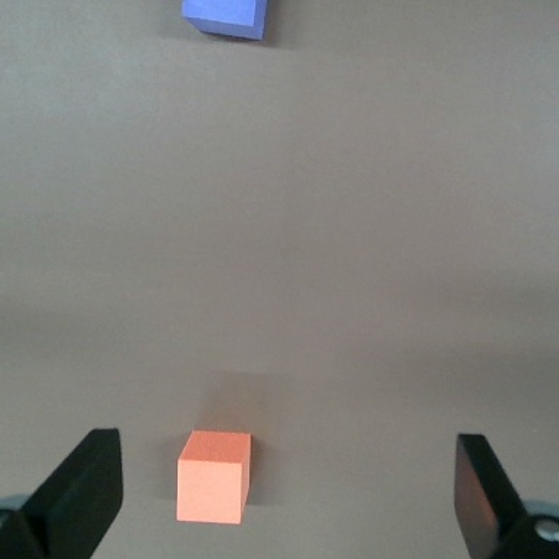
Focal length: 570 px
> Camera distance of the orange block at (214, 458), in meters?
Around 0.534 m
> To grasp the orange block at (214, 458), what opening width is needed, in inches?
Around 2.6 in
